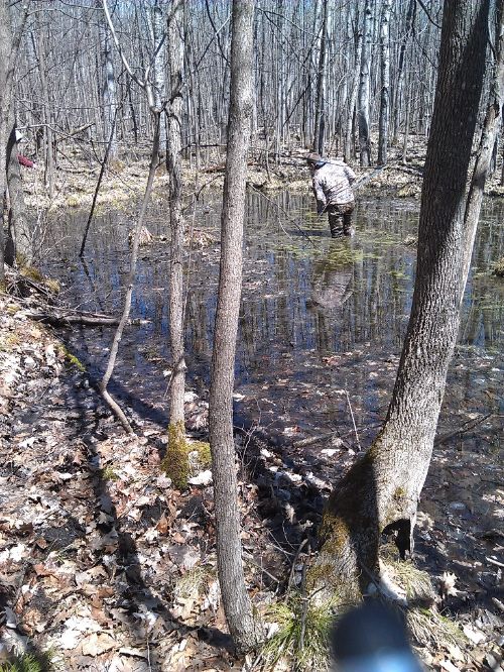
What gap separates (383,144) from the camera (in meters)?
27.1

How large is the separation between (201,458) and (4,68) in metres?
7.10

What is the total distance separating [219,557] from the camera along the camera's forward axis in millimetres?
2680

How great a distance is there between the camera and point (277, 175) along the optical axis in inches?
1088

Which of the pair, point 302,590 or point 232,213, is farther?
point 302,590

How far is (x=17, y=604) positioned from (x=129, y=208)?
21.2 metres

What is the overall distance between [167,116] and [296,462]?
10.4ft

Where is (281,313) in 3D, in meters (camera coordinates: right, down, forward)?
(0.53, -0.40, 9.19)

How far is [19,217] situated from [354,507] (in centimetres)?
895

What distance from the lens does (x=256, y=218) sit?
65.3ft

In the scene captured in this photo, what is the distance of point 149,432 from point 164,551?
66.7 inches

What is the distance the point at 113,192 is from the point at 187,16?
22371 mm

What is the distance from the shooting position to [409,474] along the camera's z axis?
3.56 m

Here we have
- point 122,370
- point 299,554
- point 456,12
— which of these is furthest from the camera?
point 122,370

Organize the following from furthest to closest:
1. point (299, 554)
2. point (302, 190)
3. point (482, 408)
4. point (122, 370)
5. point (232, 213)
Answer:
point (302, 190) → point (122, 370) → point (482, 408) → point (299, 554) → point (232, 213)

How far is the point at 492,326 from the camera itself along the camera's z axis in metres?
8.05

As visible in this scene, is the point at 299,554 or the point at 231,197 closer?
the point at 231,197

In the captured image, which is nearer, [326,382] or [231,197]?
[231,197]

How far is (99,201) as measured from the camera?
74.9ft

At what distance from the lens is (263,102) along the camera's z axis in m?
37.1

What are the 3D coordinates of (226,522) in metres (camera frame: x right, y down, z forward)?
(-0.13, 0.95, 2.64)

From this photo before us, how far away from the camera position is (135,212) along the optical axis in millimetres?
21359

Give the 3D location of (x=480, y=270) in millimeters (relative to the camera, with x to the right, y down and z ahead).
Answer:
(4981, -1418, 11242)
